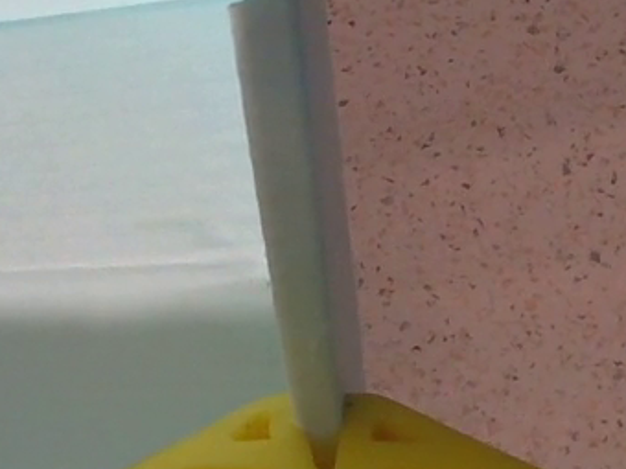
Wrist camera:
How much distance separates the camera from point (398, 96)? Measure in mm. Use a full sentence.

The estimated depth of point (398, 96) from the camera is 257 millimeters.

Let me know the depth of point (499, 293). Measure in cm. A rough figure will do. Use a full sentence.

Relative to the camera, point (499, 293) sits at a depth of 24 centimeters.

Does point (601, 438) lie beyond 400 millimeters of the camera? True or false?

False.

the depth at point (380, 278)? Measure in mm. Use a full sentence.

From the lens, point (380, 278) is about 248 millimeters away.

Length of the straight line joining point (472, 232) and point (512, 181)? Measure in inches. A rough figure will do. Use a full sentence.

distance from point (472, 232) to point (512, 181) is roughly 1 inch

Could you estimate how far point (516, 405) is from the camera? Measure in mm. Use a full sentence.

The z-distance from the camera to point (516, 405) is 237 millimeters.

